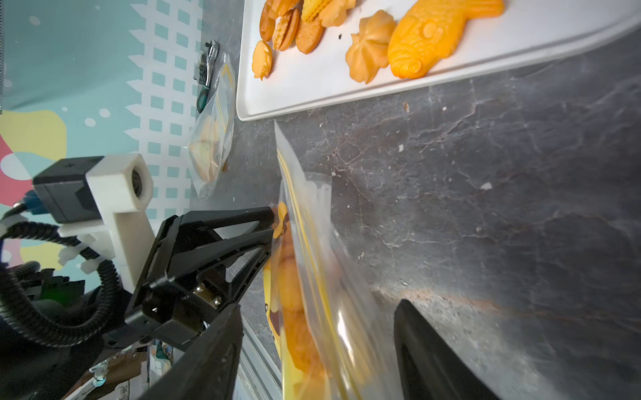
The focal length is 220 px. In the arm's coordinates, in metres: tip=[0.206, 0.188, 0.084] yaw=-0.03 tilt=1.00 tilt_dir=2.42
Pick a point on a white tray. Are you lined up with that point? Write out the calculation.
White tray: pixel (542, 29)
Spot straight below the gripper: (409, 287)
Error right in the image ≈ 0.069 m
Error up in the image ≈ 0.119 m
Image right, in the arm's axes = (cos(yaw), sin(yaw)) = (cos(-0.03), sin(-0.03)) = (1.000, -0.030)
Image up, in the arm's axes = (-sin(yaw), cos(yaw)) = (0.030, 1.000)
Move = error right × image right + error up × image up = 0.069 × (1.000, -0.030) + 0.119 × (0.030, 1.000) = (0.073, 0.117) m
Goal = tip + move = (0.206, 0.188) + (0.073, 0.117) = (0.279, 0.305) m
Distance to move = √(0.073² + 0.117²) = 0.138 m
Lined up (within 0.02 m)? 0.138 ≥ 0.02, so no
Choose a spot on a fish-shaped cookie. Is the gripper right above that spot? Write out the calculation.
Fish-shaped cookie: pixel (426, 36)
Spot straight below the gripper: (409, 287)
Error right in the image ≈ 0.026 m
Error up in the image ≈ 0.135 m
Image right, in the arm's axes = (cos(yaw), sin(yaw)) = (cos(-0.03), sin(-0.03)) = (1.000, -0.030)
Image up, in the arm's axes = (-sin(yaw), cos(yaw)) = (0.030, 1.000)
Move = error right × image right + error up × image up = 0.026 × (1.000, -0.030) + 0.135 × (0.030, 1.000) = (0.030, 0.134) m
Goal = tip + move = (0.206, 0.188) + (0.030, 0.134) = (0.236, 0.322) m
Distance to move = √(0.030² + 0.134²) = 0.137 m
Lined up (within 0.02 m)? 0.137 ≥ 0.02, so no
